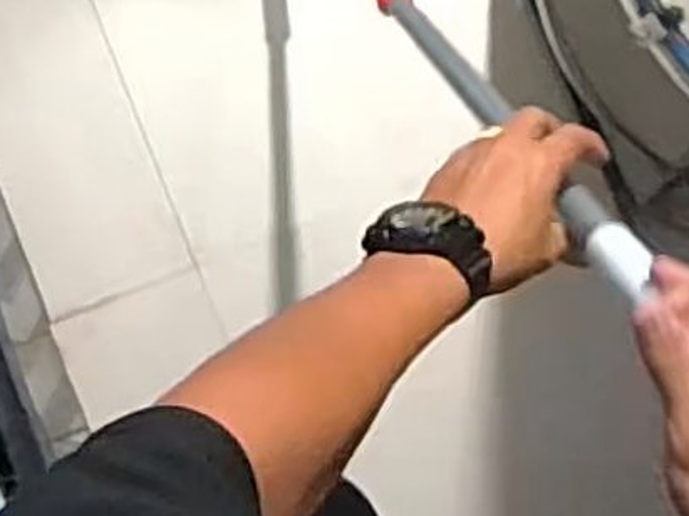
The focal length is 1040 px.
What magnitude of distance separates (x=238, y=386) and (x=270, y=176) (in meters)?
1.097

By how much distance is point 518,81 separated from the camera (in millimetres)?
1578

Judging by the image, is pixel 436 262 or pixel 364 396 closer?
pixel 364 396

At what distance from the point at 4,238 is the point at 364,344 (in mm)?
1087

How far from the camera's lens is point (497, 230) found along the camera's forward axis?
0.625 metres

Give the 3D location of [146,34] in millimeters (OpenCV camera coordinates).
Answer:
(-291, -331, 1504)

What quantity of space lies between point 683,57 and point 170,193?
2.320 ft

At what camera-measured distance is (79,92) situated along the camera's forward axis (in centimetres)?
148.7

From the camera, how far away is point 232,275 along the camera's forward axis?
1.503 m

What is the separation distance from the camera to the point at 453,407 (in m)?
1.574

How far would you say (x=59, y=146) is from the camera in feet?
4.860

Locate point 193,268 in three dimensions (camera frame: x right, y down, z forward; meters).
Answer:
(-0.218, 0.016, 1.500)

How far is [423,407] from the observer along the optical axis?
1580 millimetres

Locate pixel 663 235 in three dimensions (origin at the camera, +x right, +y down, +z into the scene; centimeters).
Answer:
(43.8, -3.6, 156.6)

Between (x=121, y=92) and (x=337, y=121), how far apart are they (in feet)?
1.045

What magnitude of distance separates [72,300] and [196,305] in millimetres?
180

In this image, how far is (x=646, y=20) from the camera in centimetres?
112.4

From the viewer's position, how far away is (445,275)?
1.905 feet

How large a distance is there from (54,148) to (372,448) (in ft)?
2.090
